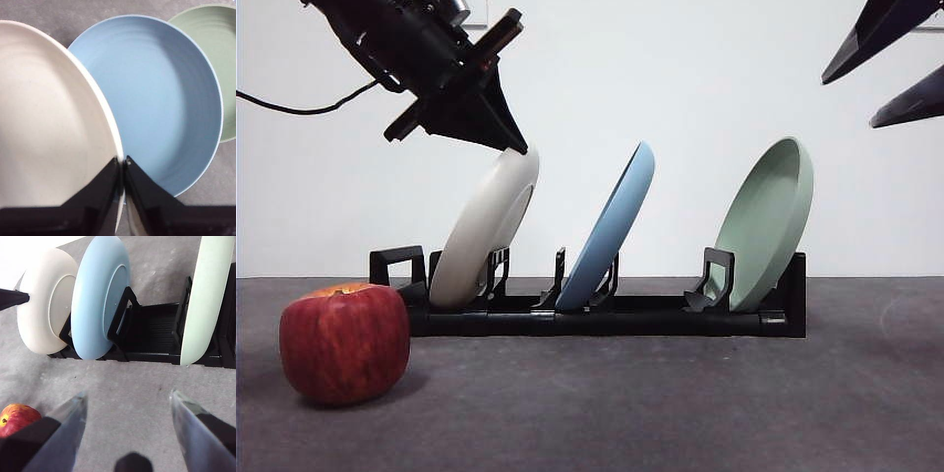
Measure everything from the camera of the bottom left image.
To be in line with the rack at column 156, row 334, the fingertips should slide 4.7 cm to the right.
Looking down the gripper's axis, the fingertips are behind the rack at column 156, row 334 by 26.3 cm.
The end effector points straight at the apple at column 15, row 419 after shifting 19.6 cm to the left and 17.1 cm down.
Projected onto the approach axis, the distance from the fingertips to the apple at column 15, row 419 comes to 20.0 cm.
